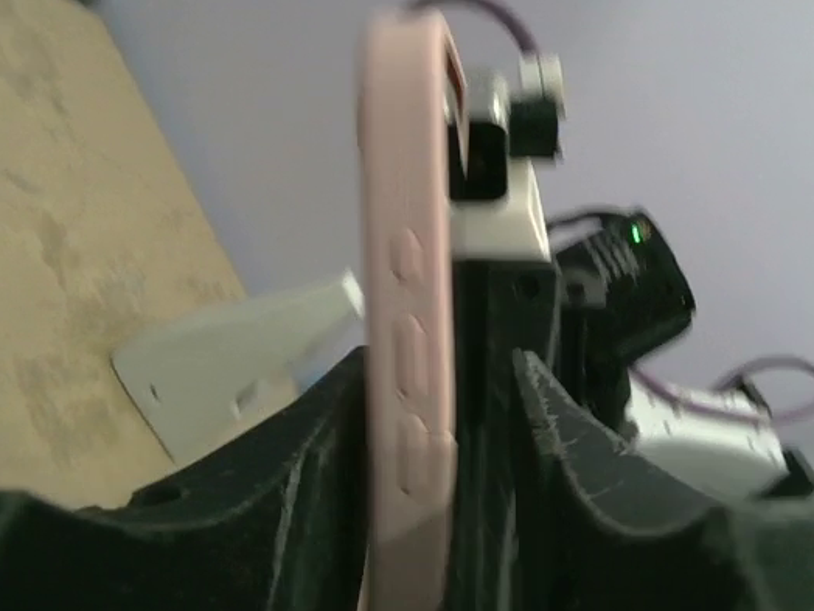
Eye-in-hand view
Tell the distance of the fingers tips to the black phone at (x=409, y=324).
about 4.7 cm
